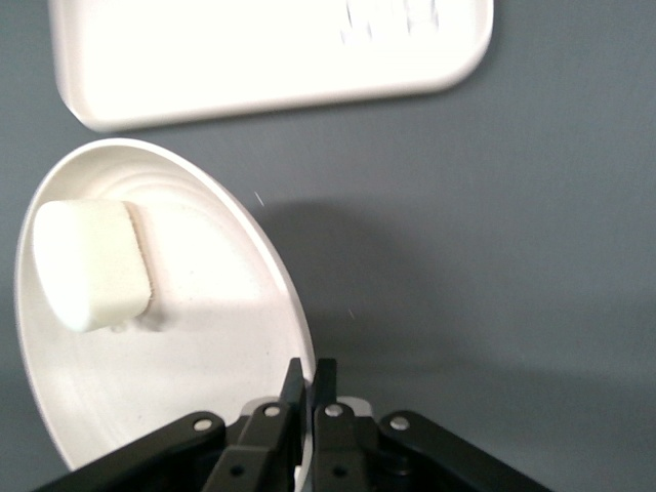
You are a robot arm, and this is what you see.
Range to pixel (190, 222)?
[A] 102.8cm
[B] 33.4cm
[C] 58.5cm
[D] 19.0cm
D

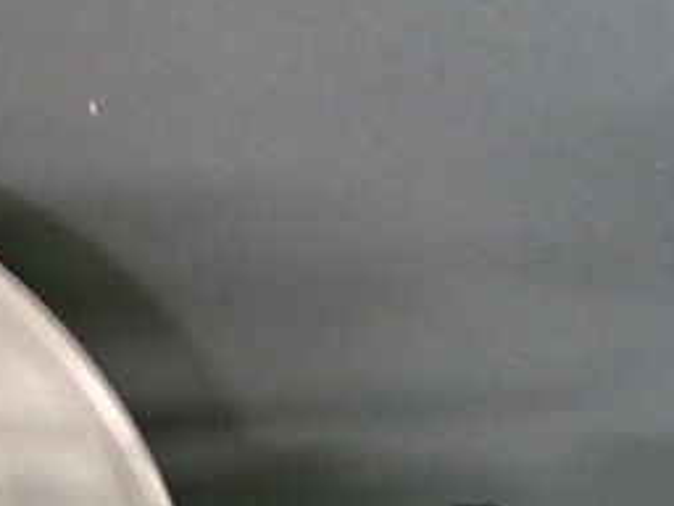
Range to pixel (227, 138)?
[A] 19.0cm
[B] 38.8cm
A

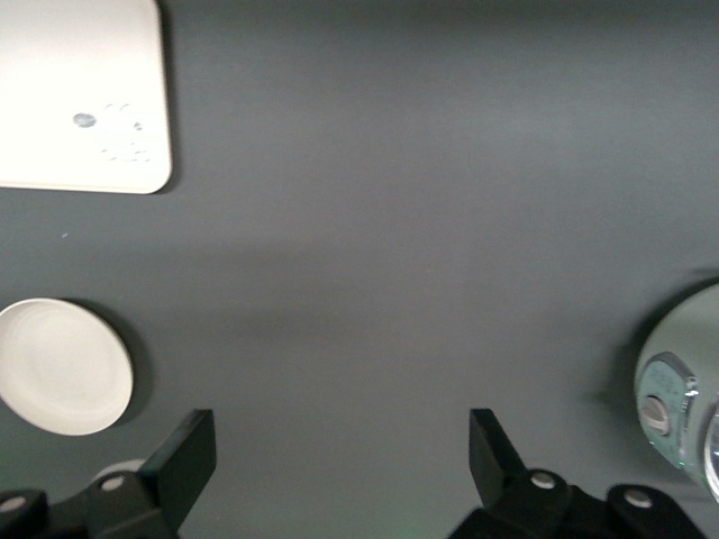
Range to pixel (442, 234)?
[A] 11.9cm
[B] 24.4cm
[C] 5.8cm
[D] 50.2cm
D

